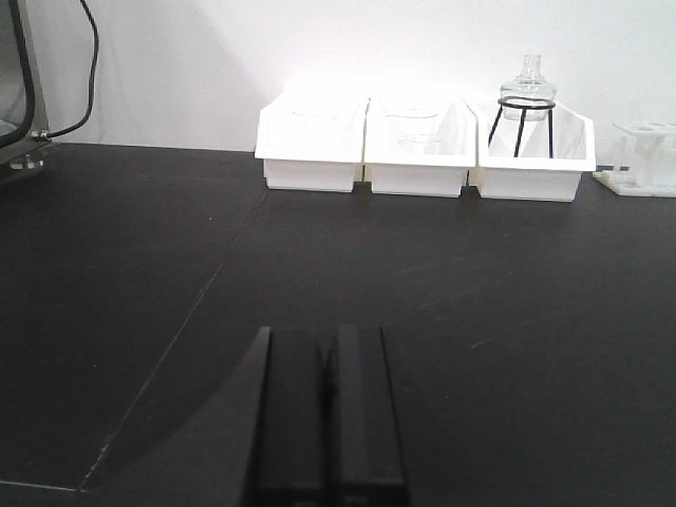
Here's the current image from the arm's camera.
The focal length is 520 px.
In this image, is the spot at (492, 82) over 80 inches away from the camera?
Nope.
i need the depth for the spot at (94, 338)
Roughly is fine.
18 inches.
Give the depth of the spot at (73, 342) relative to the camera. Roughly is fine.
17 inches.
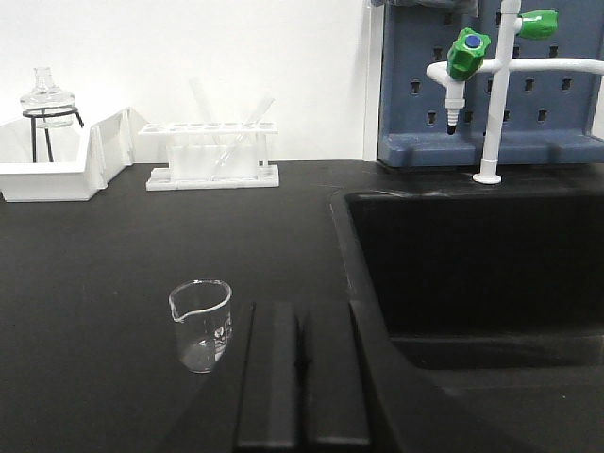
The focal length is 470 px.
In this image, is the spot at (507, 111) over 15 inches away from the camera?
Yep.
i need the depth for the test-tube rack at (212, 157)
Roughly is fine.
31 inches.
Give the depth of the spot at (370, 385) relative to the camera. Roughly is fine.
3 inches.
